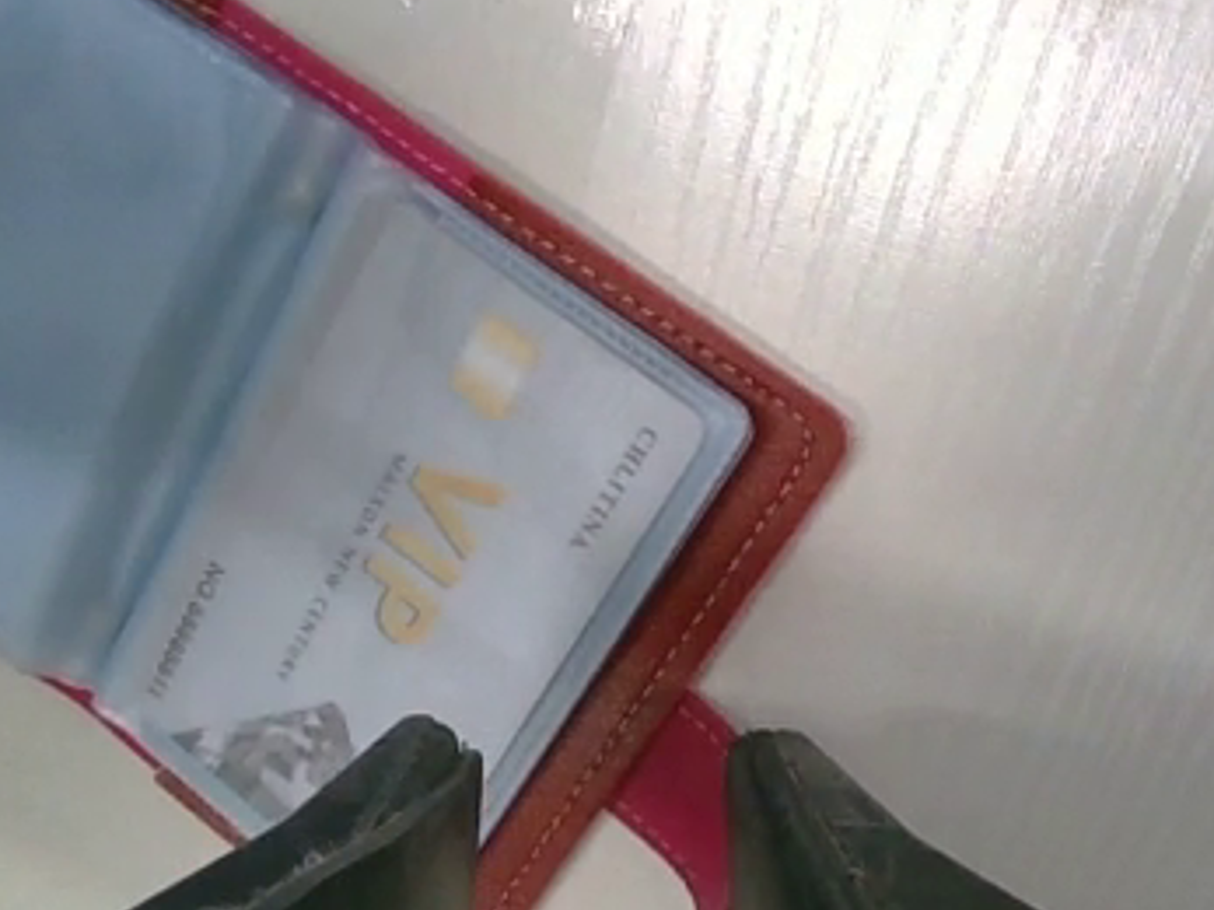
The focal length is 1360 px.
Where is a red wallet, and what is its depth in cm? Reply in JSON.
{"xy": [788, 439], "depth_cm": 16.9}
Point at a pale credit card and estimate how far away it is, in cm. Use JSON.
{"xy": [456, 484], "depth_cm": 17.7}
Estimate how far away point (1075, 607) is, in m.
0.166
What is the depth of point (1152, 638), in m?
0.164
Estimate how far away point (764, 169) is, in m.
0.165
